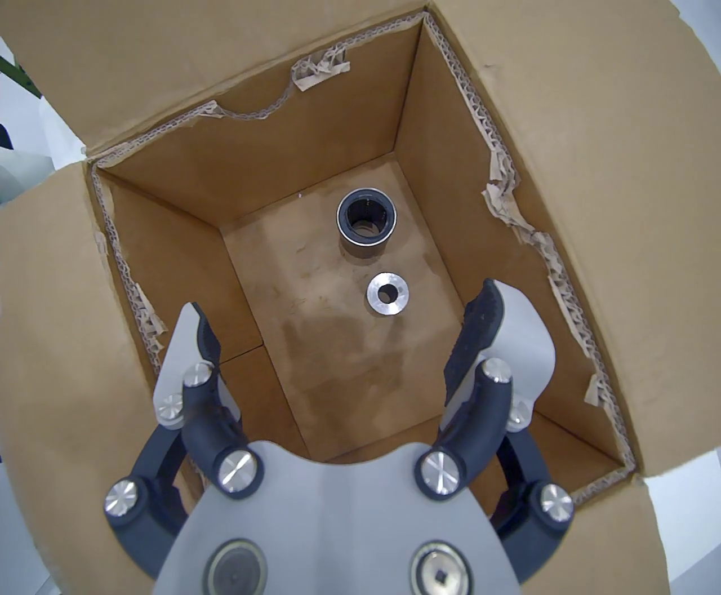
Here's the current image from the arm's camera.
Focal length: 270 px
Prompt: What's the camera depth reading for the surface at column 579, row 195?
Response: 13.1 cm

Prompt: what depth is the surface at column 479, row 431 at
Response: 6.7 cm

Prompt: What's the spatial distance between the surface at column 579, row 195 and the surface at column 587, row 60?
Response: 7.5 cm

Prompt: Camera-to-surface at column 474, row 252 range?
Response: 21.8 cm

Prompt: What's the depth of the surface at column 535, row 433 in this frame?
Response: 19.6 cm

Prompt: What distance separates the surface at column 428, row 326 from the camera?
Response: 28.7 cm

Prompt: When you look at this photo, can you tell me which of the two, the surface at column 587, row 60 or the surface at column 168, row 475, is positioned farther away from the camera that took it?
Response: The surface at column 587, row 60

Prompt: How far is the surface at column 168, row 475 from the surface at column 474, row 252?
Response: 22.6 cm

